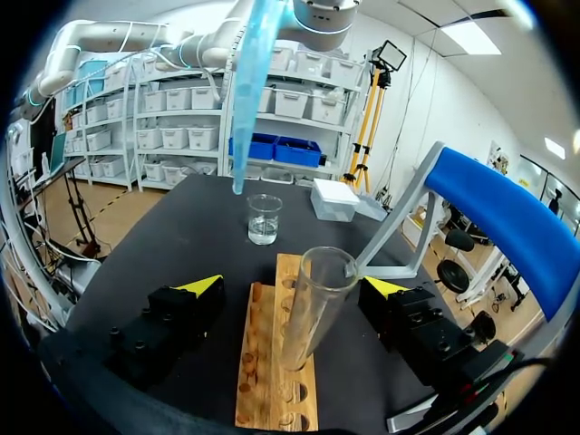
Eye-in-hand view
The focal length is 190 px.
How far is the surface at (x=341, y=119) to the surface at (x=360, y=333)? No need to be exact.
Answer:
210 centimeters
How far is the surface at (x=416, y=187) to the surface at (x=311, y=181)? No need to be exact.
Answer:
185 centimeters
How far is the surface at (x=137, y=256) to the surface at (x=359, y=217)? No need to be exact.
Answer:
56 centimeters
